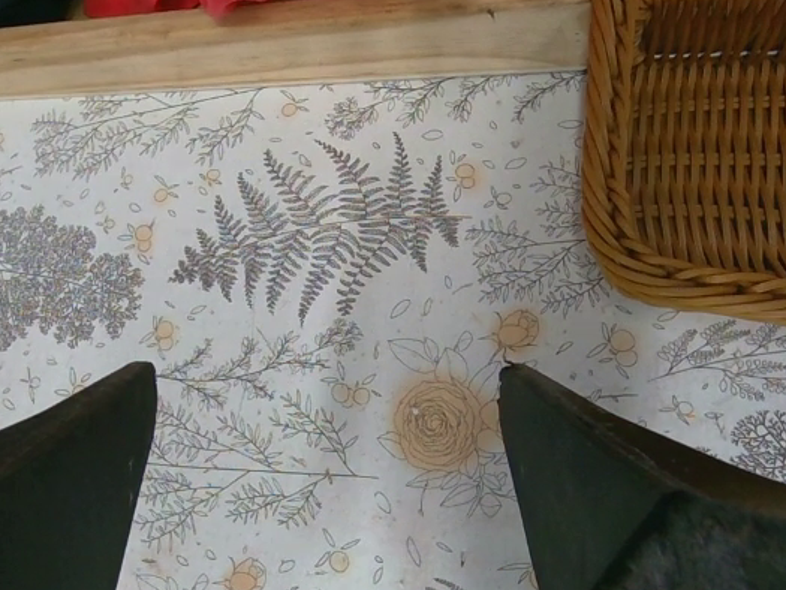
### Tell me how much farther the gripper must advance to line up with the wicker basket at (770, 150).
144 millimetres

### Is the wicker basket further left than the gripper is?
no

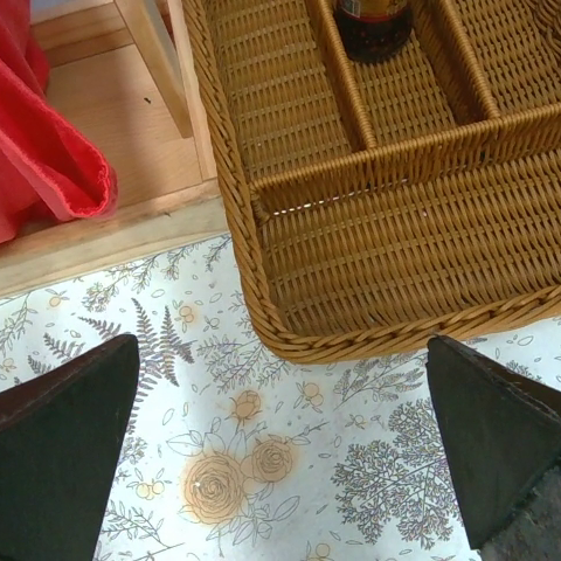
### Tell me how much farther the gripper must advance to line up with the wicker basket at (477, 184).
215 millimetres

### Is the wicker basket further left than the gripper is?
no

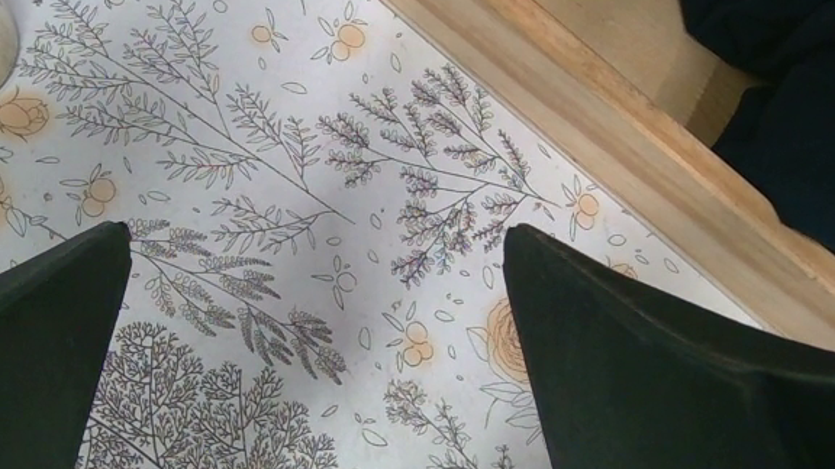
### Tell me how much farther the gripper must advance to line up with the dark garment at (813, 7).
167 millimetres

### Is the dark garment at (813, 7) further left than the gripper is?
no

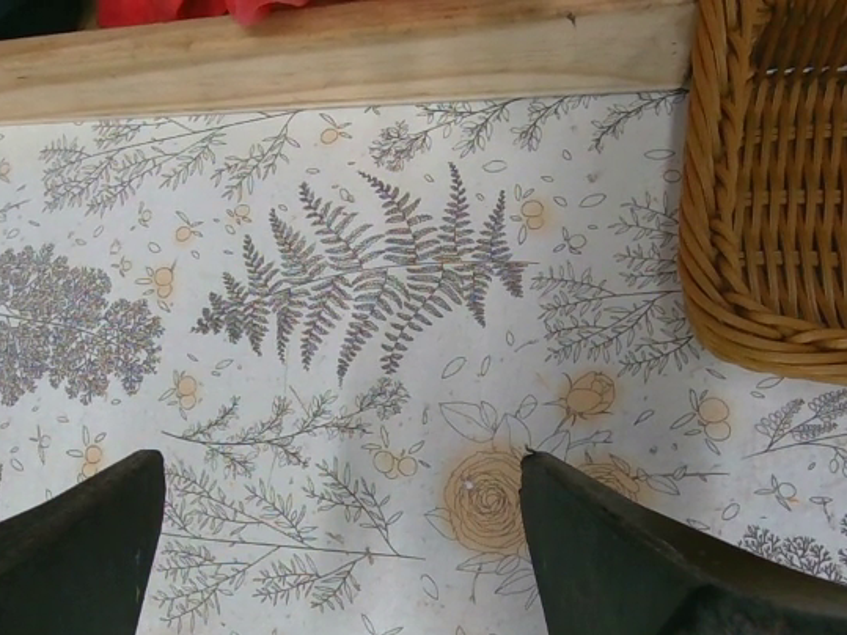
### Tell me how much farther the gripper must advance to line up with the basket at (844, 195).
129 millimetres

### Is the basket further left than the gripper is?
no

